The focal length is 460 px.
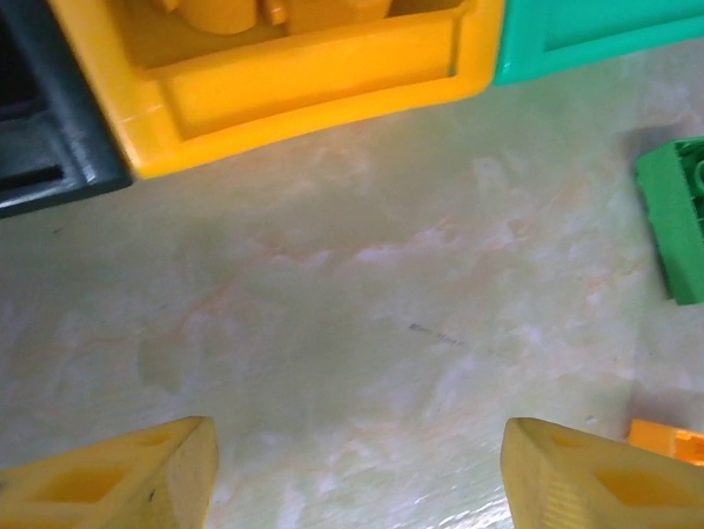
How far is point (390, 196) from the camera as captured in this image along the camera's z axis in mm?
178

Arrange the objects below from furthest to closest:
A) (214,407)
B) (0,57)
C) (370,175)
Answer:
(370,175), (214,407), (0,57)

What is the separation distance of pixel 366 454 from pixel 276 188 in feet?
0.33

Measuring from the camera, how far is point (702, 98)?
213 millimetres

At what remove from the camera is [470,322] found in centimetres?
17.5

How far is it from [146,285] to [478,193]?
12.9 centimetres

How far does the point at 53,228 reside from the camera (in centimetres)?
15.6

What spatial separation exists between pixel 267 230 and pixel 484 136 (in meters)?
0.10

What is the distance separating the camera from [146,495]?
0.06 m

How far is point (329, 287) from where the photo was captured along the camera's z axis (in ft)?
0.55

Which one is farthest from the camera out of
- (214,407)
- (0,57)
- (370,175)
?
(370,175)

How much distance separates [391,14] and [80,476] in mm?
172

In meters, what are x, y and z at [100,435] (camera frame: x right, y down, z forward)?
(-0.081, 0.055, 0.147)

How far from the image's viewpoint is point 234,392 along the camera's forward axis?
0.16m

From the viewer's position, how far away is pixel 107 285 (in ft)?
0.51

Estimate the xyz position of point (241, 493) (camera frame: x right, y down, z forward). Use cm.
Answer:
(-3.6, 7.5, 15.1)

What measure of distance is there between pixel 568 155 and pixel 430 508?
0.15 metres

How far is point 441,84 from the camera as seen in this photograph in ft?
0.49

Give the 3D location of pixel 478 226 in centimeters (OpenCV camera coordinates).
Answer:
(5.0, -1.5, 18.2)

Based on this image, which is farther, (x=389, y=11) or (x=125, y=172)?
(x=389, y=11)

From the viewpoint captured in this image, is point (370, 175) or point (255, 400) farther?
point (370, 175)

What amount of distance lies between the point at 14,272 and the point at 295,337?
9.5 cm
